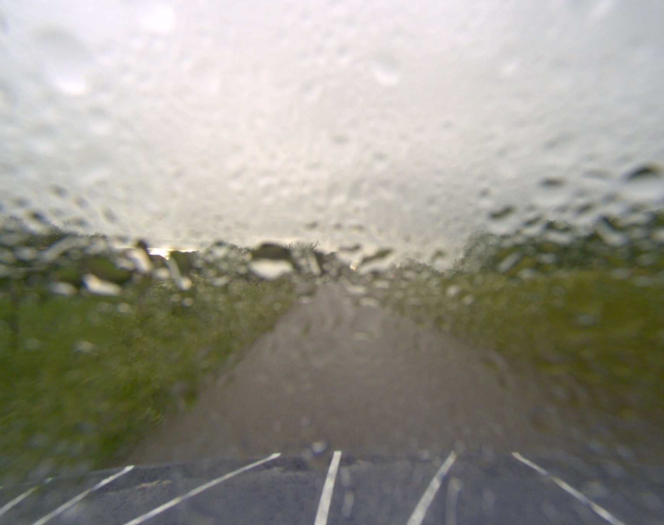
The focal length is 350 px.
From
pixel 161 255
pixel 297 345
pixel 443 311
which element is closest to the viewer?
pixel 297 345

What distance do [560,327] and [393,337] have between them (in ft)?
14.0

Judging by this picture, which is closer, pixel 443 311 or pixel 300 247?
pixel 443 311

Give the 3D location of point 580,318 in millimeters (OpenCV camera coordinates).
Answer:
(3924, 883, 5341)

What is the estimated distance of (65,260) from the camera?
45.5 meters

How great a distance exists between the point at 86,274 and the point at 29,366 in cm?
5134

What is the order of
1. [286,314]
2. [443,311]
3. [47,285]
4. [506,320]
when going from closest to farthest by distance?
1. [506,320]
2. [443,311]
3. [286,314]
4. [47,285]

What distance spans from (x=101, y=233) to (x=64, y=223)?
16.1 ft

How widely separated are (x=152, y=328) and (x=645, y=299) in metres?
9.51

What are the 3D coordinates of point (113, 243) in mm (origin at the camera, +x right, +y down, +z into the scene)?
(-31717, -2585, 51494)

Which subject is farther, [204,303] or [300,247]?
[300,247]

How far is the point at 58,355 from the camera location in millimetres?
5840

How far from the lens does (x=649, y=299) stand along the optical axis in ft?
18.7

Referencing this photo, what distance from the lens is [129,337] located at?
7027mm

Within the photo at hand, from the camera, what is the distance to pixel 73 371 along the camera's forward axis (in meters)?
5.60

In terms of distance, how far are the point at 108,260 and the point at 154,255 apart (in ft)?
70.6

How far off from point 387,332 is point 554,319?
4.63 metres

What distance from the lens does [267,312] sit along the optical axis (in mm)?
12323

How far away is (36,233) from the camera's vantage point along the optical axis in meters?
46.7

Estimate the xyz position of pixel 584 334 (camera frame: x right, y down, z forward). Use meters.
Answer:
(3.83, 1.09, 5.12)

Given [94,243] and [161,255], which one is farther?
[161,255]

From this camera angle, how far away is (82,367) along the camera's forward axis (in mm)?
5301

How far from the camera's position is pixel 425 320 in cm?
1273
